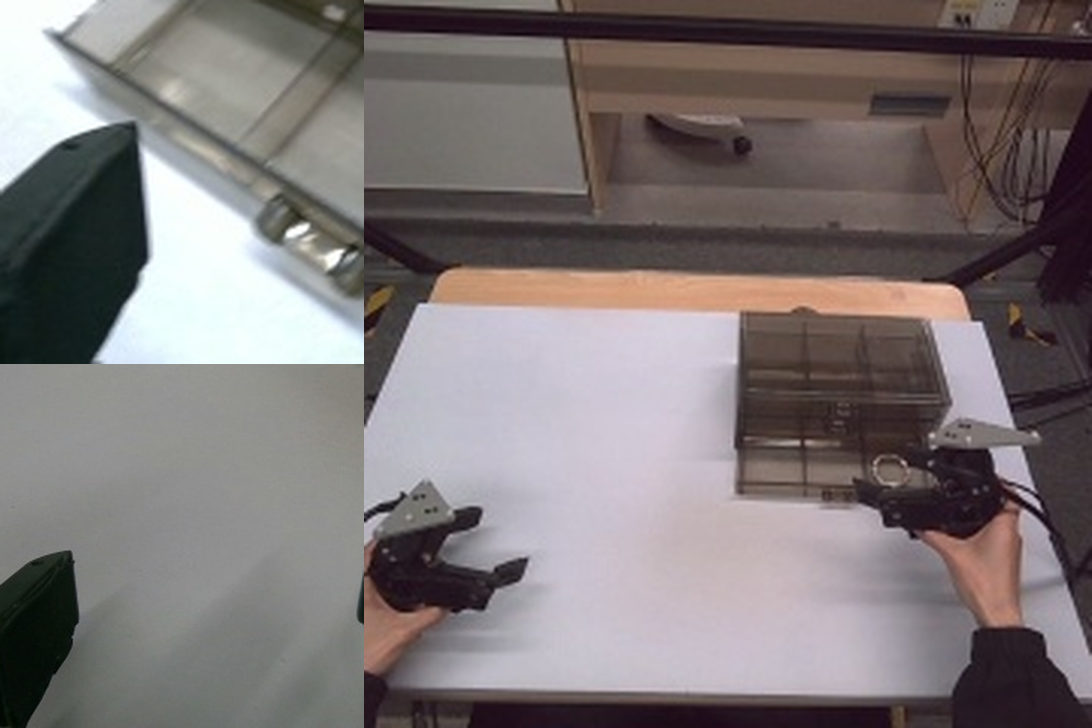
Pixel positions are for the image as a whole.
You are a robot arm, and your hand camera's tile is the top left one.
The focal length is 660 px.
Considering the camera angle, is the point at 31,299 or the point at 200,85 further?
the point at 200,85

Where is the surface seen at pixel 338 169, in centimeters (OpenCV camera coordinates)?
(4.6, -0.3, 18.9)

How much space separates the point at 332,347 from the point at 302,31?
0.110 metres

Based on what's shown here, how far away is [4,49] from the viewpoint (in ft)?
0.894

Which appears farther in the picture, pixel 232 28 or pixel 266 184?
pixel 232 28

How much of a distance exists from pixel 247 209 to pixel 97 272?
112 millimetres

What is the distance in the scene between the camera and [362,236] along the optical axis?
0.143m

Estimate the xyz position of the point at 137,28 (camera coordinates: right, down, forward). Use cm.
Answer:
(-1.5, -5.4, 23.7)

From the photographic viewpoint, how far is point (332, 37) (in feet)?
0.696

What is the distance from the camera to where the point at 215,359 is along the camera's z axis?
17.5 centimetres

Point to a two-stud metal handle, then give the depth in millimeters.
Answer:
(314, 254), 162 millimeters

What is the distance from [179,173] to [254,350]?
2.47 inches

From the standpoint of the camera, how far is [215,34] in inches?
9.30

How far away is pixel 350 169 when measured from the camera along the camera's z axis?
0.616ft

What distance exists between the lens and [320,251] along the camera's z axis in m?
0.162

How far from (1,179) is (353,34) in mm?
125

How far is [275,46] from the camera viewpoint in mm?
223
